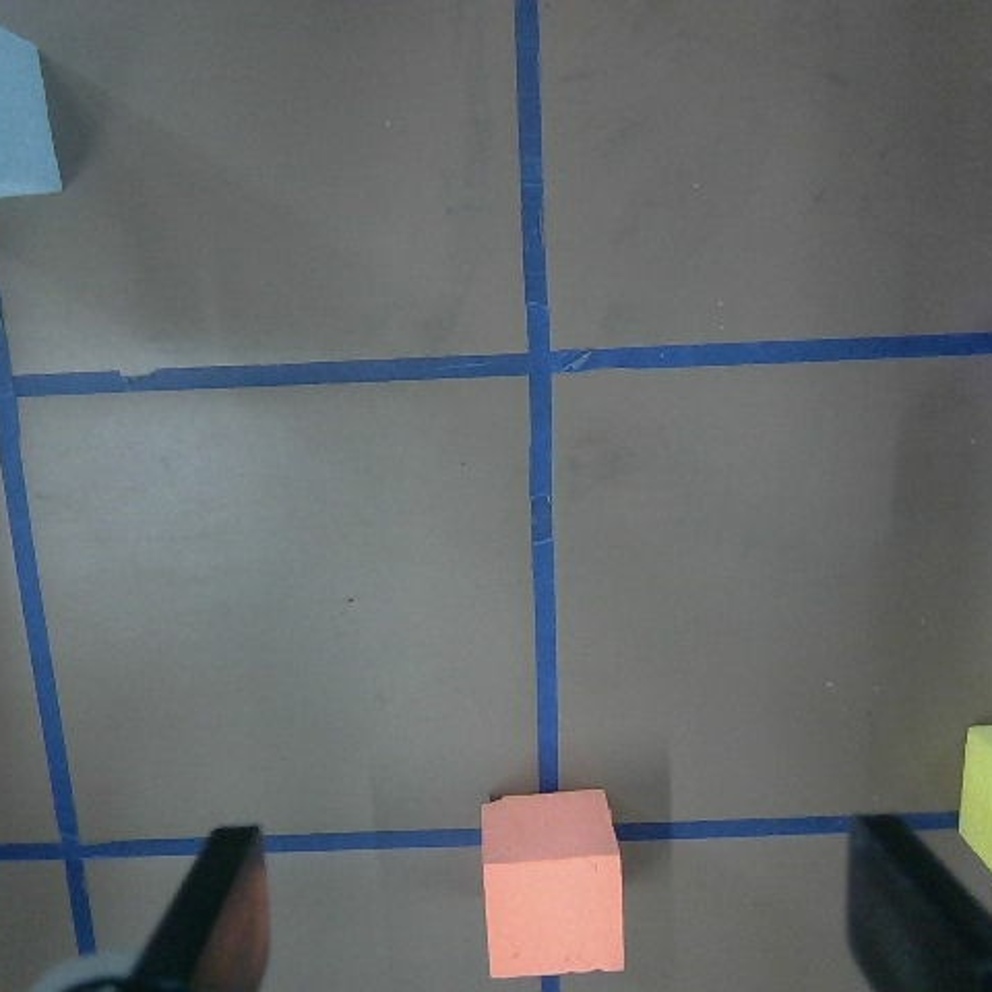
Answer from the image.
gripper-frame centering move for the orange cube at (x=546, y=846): right 1.8 centimetres; down 13.2 centimetres
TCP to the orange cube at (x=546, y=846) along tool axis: 26.6 centimetres
